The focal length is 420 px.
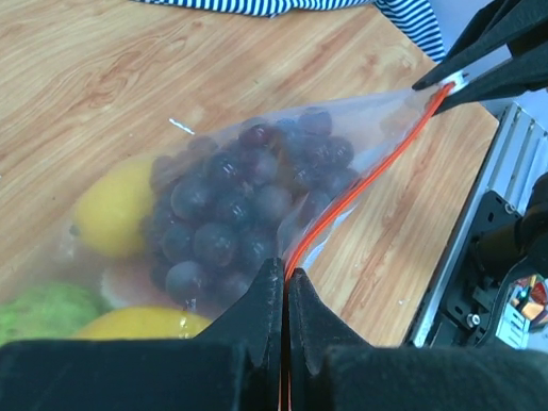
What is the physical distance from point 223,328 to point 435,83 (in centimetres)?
18.9

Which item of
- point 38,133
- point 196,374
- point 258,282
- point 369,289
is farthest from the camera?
point 369,289

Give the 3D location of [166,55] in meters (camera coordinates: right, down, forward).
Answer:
(-0.108, -0.150, 0.425)

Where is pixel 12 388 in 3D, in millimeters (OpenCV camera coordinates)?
(-20, 14, 32)

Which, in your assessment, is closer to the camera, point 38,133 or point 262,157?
point 262,157

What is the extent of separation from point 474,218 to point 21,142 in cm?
47.7

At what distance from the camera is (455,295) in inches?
17.13

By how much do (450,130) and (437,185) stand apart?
0.10m

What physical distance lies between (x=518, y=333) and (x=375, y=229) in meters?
0.21

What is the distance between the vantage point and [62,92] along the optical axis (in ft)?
1.20

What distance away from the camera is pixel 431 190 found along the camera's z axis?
496 millimetres

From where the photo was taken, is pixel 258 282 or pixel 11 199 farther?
pixel 11 199

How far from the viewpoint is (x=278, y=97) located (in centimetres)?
46.1

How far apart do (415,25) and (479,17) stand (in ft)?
1.37

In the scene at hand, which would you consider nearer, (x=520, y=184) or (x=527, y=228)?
(x=527, y=228)

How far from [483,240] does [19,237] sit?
45.0cm

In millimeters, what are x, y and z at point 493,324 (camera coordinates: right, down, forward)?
(239, 129, 438)

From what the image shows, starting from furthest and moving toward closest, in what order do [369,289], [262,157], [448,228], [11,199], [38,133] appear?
[448,228]
[369,289]
[38,133]
[11,199]
[262,157]

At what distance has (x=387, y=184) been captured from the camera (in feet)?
1.54

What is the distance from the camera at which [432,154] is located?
52.3 centimetres

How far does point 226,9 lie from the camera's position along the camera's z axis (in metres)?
0.47

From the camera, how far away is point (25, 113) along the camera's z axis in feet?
1.14

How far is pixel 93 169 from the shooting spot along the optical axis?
35.0 centimetres
